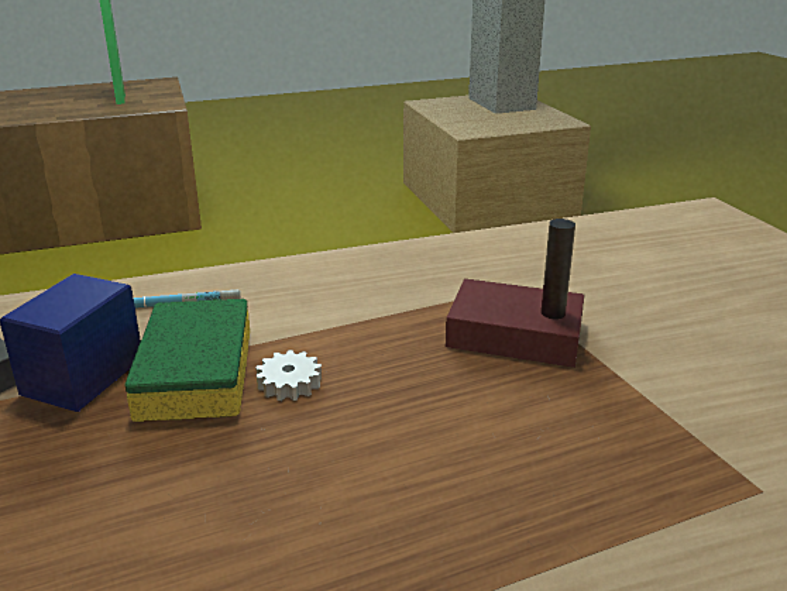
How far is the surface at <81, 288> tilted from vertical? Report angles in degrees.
Around 90°.
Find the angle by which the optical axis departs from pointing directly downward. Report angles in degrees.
Around 61°.
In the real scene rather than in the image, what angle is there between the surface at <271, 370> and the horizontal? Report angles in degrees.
Around 2°.
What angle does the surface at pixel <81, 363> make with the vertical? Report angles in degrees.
Around 0°.
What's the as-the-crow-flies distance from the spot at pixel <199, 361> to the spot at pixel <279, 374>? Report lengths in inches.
Around 2 inches.
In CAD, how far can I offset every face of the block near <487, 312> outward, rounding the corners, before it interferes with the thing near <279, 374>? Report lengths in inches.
Around 3 inches.
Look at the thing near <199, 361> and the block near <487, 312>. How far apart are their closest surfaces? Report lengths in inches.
Around 5 inches.
